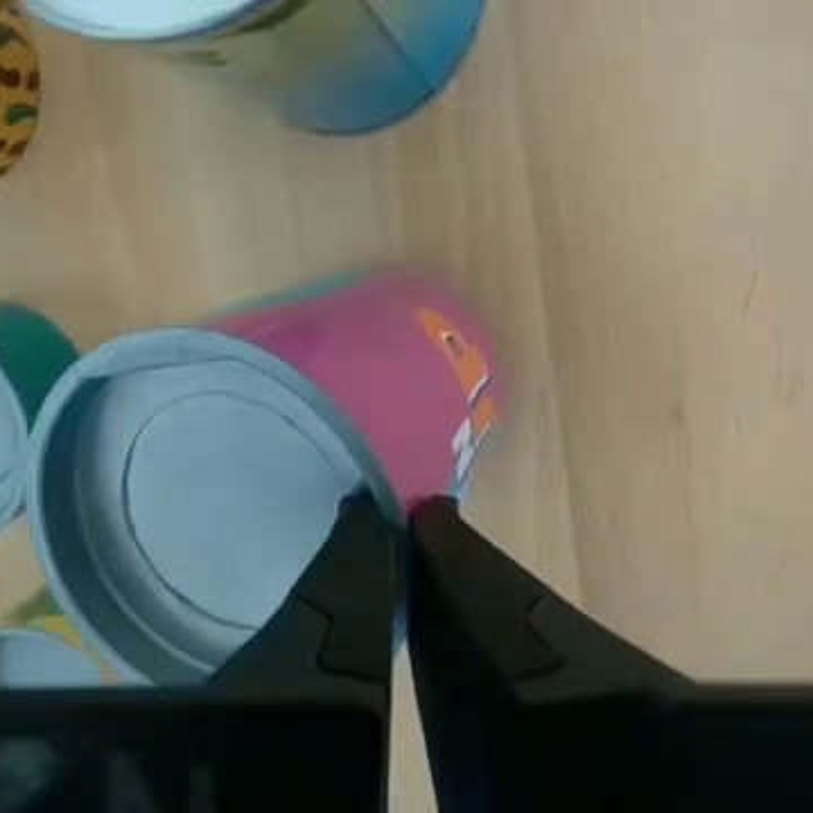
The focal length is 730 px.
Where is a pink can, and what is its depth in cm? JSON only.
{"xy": [215, 425], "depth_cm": 11.2}
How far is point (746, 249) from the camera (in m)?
0.201
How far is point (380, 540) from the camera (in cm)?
8.5
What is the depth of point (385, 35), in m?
0.124
